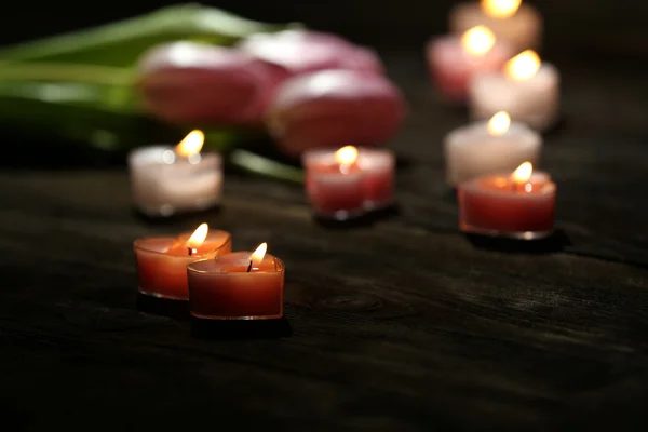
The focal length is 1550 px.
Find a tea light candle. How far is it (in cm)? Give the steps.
Position in the image: (509, 204)
Edge pixels: (459, 207), (554, 202)
Apparent span = √((554 - 459)² + (207 - 202)²) = 95 px
Actual span ≈ 3.8 cm
Depth = focal length · actual span / apparent span = 1550 · 3.8 / 95 = 62.0 cm
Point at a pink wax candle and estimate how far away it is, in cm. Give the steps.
Position in the image: (237, 286)
Edge pixels: (189, 291), (283, 282)
Apparent span = √((283 - 189)² + (291 - 282)²) = 94 px
Actual span ≈ 3.3 cm
Depth = focal length · actual span / apparent span = 1550 · 3.3 / 94 = 54.4 cm
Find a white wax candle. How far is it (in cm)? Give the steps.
Position in the image: (488, 150)
Edge pixels: (446, 159), (541, 139)
Apparent span = √((541 - 446)² + (159 - 139)²) = 97 px
Actual span ≈ 4.3 cm
Depth = focal length · actual span / apparent span = 1550 · 4.3 / 97 = 68.7 cm
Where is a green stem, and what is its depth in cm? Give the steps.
Position in the image: (265, 166)
Edge pixels: (230, 156), (302, 178)
Apparent span = √((302 - 230)² + (178 - 156)²) = 75 px
Actual span ≈ 3.6 cm
Depth = focal length · actual span / apparent span = 1550 · 3.6 / 75 = 74.4 cm
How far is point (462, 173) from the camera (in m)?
0.695
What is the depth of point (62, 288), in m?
0.575
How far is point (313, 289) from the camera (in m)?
0.570
